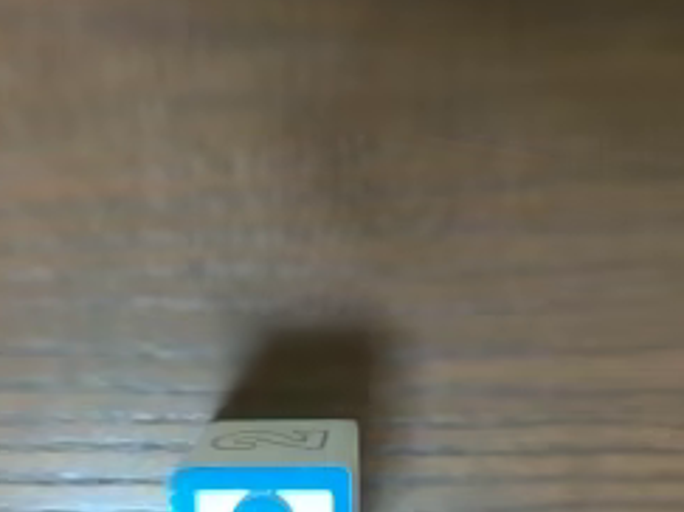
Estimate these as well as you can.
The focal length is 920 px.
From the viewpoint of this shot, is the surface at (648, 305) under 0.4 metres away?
Yes.
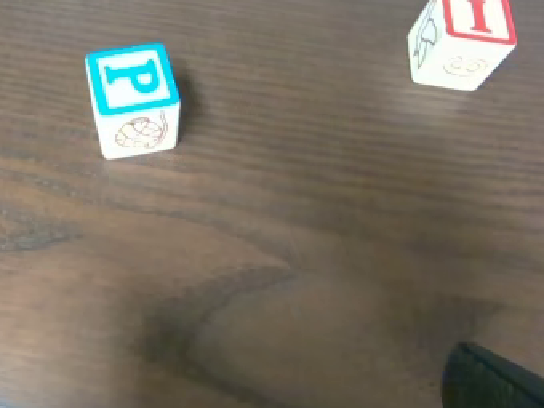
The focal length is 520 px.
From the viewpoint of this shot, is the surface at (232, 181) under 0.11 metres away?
No.
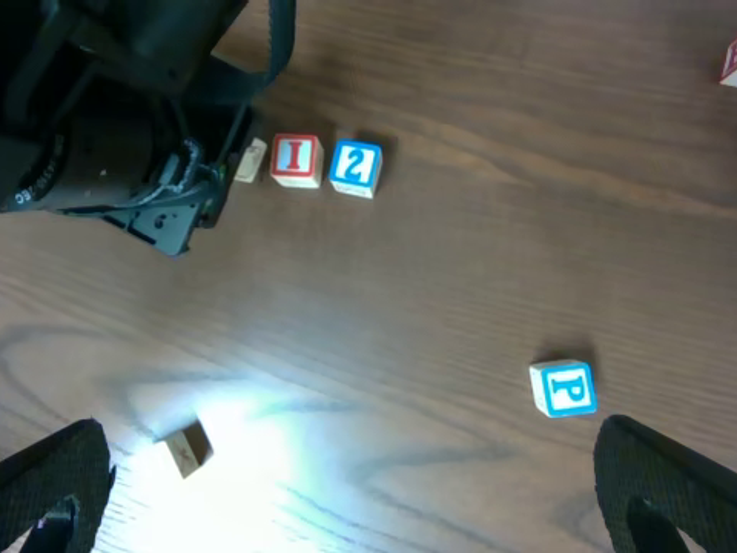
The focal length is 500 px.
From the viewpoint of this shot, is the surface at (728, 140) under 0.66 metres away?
Yes.
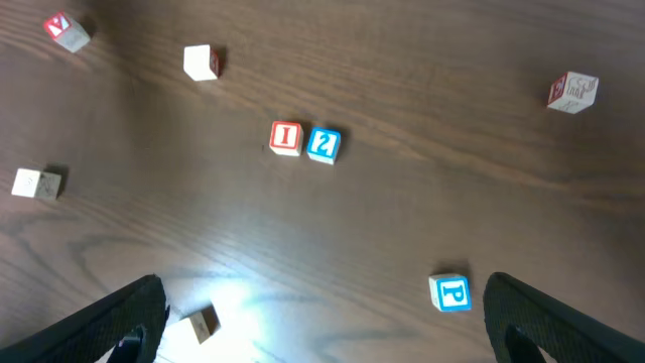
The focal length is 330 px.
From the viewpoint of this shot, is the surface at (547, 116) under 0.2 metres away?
No.
